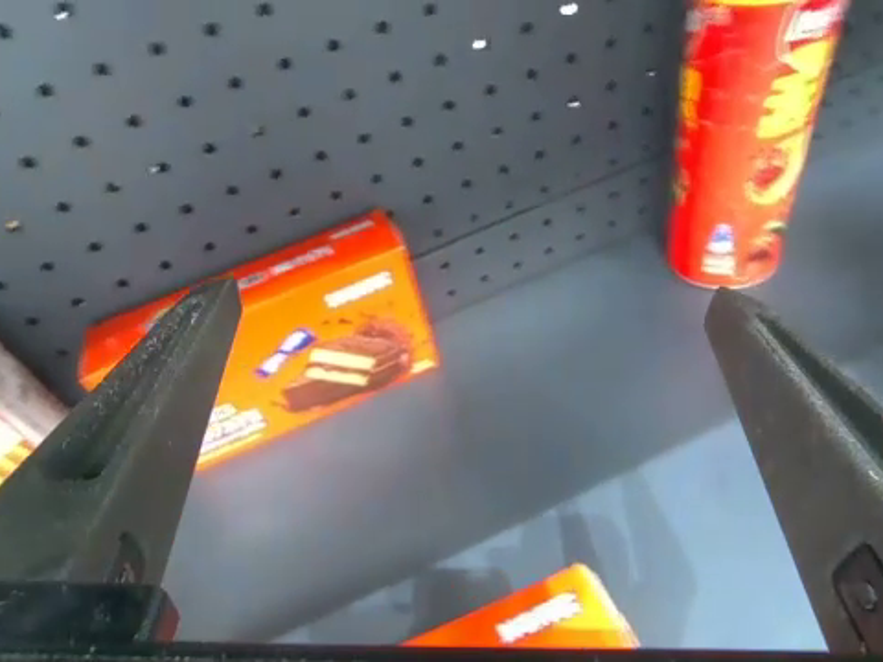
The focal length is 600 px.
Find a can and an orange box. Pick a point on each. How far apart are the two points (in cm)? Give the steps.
Can: at (762, 43), depth ≈ 27.0 cm
Orange box: at (333, 341), depth ≈ 33.4 cm
Gap across the image ≈ 24.5 cm
Depth gap = 33.4 − 27.0 = 6.4 cm
Straight-line distance = √(gap across the image² + depth gap²) = √(24.5² + 6.4²) = 25.3 cm
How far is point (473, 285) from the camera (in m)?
0.404
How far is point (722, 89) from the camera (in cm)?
29.2
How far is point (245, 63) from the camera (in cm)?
26.9
